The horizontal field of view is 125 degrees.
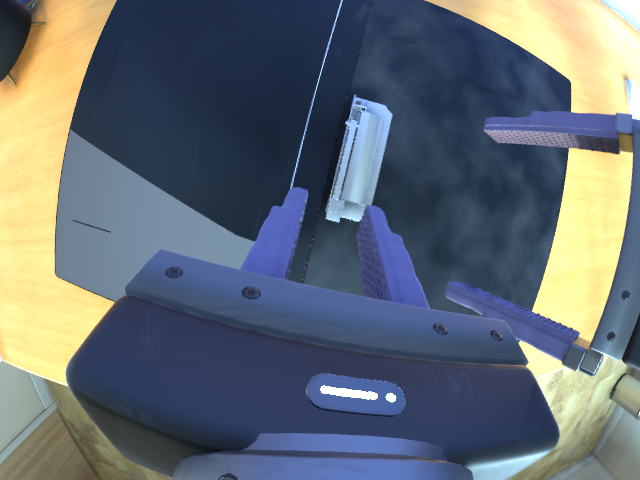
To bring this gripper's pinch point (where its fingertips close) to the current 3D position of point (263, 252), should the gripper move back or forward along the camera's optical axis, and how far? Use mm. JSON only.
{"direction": "back", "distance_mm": 80}

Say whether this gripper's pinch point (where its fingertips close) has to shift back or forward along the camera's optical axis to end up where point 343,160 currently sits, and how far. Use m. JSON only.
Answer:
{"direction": "forward", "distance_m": 0.023}

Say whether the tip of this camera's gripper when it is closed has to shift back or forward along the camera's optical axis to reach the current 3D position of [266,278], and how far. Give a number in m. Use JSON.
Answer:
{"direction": "back", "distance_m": 0.110}

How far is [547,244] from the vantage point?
23.8 cm

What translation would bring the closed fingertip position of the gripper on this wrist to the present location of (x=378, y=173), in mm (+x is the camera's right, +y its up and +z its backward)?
(38, 36, -39)

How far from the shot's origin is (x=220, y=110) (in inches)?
8.32

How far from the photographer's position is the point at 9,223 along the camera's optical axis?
21.5 centimetres

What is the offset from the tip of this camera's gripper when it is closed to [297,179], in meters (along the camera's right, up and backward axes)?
(-0.026, 0.030, -0.037)

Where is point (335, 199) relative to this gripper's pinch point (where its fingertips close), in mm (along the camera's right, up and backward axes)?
(3, 13, -27)

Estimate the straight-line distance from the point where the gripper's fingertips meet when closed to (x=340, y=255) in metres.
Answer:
0.056

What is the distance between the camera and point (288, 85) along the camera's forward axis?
210 millimetres

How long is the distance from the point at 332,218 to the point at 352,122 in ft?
0.241

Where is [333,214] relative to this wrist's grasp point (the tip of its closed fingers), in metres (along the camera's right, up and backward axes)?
(0.002, 0.002, -0.029)

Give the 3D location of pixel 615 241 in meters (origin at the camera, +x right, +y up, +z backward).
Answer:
(0.388, -0.002, -0.244)

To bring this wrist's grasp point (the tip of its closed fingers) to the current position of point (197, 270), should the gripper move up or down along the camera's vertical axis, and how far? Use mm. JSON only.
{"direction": "down", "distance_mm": 24}

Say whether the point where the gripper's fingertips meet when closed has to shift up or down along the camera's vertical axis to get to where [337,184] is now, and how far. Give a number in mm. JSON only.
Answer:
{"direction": "up", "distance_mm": 24}

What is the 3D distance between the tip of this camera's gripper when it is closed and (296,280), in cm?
7.5

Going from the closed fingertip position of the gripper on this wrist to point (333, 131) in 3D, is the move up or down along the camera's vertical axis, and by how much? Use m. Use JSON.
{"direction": "up", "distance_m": 0.068}
